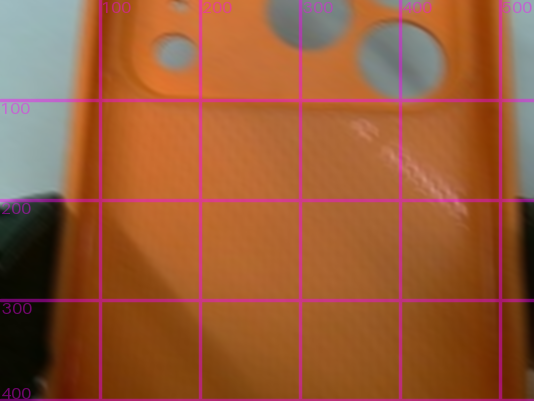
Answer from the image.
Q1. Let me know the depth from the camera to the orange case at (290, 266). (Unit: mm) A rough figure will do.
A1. Approximately 88 millimeters

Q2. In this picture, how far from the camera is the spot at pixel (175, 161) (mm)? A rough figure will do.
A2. Approximately 90 millimeters

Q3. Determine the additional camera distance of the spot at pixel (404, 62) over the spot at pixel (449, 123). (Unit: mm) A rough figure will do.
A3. Approximately 62 millimeters

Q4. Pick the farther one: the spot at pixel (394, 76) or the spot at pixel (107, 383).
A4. The spot at pixel (394, 76)

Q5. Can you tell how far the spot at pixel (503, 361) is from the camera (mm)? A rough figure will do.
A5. Approximately 85 millimeters

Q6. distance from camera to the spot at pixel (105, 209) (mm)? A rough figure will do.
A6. Approximately 87 millimeters

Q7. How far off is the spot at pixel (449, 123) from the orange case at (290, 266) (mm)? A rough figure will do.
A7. Approximately 34 millimeters

